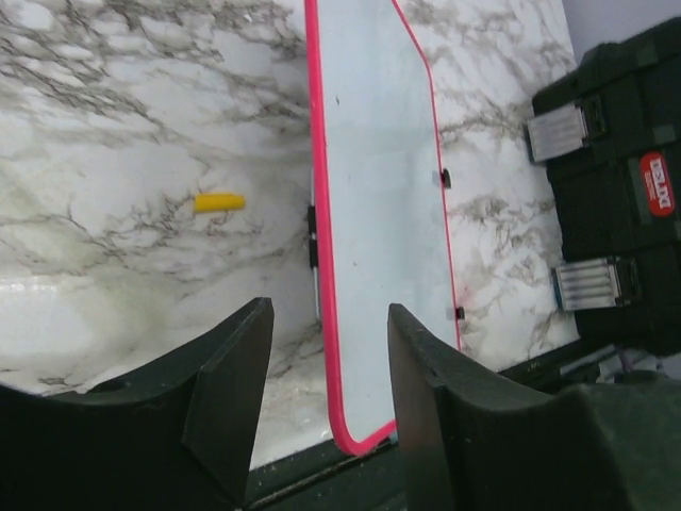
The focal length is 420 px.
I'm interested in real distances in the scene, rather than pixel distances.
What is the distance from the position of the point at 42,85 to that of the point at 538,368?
0.603m

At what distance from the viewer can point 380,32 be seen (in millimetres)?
323

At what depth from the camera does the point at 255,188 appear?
370 millimetres

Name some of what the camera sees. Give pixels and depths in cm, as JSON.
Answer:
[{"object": "yellow cap", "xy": [218, 201], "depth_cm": 34.3}, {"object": "red label", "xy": [658, 183], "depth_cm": 51.1}]

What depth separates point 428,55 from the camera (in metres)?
0.530

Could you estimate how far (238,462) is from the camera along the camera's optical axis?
0.110 m

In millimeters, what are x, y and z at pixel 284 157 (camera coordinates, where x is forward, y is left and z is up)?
(391, 55, 97)

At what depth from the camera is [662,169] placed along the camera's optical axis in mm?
507

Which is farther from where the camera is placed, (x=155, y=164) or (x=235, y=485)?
(x=155, y=164)

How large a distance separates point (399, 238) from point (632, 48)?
46.5 centimetres

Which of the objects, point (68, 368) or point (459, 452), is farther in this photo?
point (68, 368)

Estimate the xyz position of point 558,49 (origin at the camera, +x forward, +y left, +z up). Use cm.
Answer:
(72.8, -37.9, 37.3)

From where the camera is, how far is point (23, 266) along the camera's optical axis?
271 mm

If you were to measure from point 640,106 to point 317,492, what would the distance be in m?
0.579

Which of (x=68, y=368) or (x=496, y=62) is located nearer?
(x=68, y=368)

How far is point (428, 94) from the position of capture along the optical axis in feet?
1.495

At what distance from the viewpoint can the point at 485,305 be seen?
514 mm

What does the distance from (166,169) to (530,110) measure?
558 millimetres
